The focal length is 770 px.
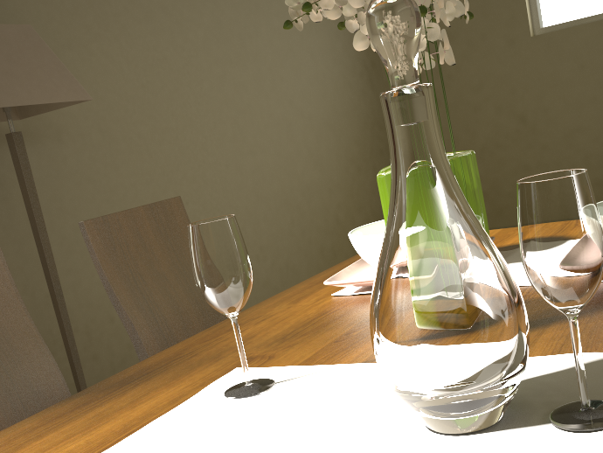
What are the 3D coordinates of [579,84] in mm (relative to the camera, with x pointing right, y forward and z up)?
(2221, 6138, 1133)

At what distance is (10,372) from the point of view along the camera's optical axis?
152 cm

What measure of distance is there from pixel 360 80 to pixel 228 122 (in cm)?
193

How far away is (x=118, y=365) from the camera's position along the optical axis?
4110 mm

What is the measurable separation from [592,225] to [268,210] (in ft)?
15.5

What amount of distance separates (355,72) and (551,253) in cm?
609

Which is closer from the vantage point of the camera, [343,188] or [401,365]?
[401,365]

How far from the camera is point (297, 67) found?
587 cm

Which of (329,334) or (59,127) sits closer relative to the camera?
(329,334)

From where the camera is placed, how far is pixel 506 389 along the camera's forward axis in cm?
71

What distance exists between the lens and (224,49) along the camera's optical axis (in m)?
5.16

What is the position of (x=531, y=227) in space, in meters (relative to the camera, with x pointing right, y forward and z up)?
(0.20, 0.67, 0.00)

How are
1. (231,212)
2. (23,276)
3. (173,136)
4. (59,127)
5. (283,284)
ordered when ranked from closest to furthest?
(23,276)
(59,127)
(173,136)
(231,212)
(283,284)

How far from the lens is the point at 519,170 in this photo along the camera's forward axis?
6.53 m

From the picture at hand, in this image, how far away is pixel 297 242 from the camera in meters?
5.62

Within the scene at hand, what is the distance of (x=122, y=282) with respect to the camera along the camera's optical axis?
1.83 meters

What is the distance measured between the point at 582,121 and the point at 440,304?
5964 mm

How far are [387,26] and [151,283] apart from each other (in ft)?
4.29

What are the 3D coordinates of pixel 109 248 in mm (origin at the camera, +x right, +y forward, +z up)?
(-447, 1839, -53)

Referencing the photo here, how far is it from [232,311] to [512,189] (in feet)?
19.4

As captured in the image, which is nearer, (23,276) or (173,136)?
(23,276)

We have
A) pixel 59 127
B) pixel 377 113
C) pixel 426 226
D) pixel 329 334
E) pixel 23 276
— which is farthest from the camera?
pixel 377 113

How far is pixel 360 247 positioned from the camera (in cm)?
149
